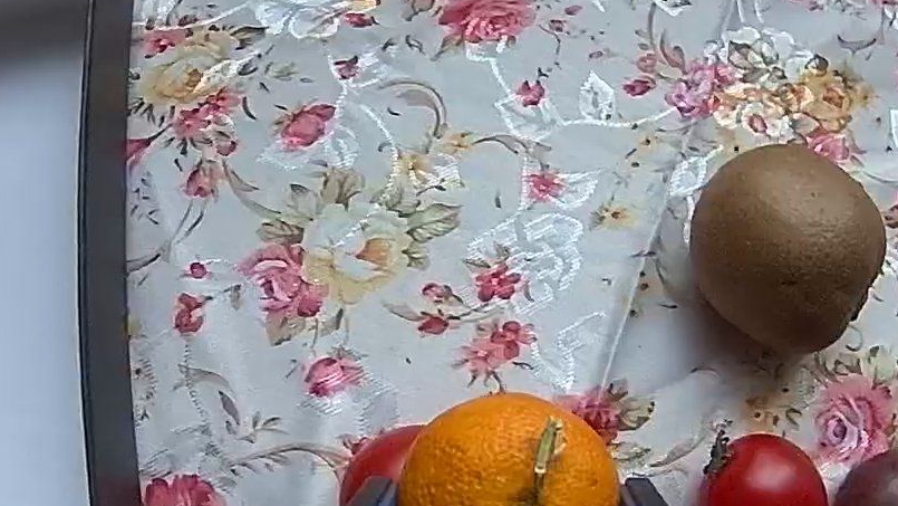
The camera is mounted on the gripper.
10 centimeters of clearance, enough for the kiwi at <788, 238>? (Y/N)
Y.
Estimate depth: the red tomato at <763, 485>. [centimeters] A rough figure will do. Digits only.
20
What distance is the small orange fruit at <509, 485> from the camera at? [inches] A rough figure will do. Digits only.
5
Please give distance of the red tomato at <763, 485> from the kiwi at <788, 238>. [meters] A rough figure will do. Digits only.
0.06
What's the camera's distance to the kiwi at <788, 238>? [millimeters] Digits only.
199
